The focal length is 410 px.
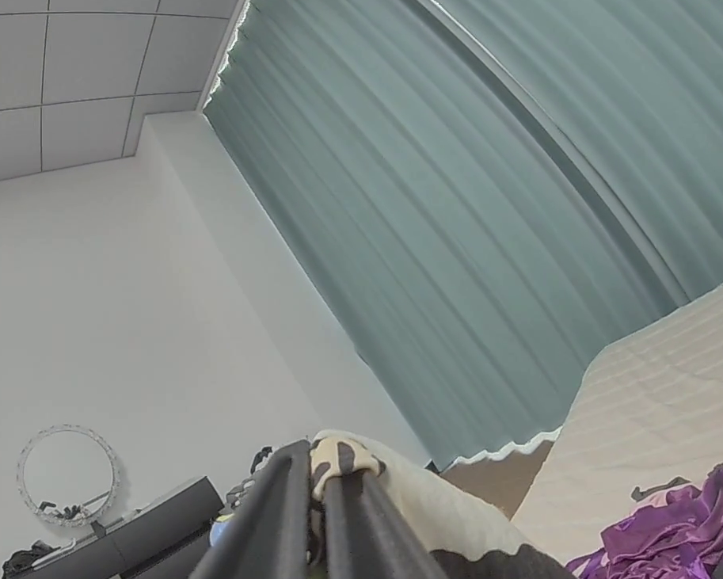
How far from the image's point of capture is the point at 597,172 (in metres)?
1.344

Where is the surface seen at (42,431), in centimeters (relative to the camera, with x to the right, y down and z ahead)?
(-154.1, 75.8, 162.8)

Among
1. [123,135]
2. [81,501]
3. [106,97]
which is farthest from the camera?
[123,135]

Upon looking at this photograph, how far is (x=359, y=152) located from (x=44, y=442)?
214.7cm

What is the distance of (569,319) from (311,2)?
1949 mm

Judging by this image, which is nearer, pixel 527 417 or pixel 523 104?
pixel 523 104

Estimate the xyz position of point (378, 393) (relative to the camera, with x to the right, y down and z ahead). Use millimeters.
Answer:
(109, 609, 2417)

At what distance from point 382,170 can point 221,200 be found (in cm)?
109.3

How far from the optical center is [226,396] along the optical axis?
2.282 meters

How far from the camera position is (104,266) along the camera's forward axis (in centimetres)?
218.4

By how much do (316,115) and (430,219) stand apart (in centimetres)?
84.4

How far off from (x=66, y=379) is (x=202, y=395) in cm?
75.2

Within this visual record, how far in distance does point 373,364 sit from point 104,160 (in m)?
2.336

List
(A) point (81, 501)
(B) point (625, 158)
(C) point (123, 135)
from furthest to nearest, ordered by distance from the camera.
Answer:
(C) point (123, 135) → (A) point (81, 501) → (B) point (625, 158)

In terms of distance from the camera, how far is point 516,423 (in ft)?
6.559

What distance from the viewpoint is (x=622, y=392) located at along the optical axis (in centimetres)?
95.7

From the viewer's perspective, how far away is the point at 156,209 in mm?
2553

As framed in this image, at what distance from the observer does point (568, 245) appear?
1529mm

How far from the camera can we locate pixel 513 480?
1.808 metres

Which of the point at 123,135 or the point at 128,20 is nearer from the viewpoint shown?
the point at 128,20

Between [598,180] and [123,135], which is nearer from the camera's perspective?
[598,180]

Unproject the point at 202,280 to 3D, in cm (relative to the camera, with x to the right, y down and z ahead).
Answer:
(-99.3, -4.1, 245.0)

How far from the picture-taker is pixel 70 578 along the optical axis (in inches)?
46.49
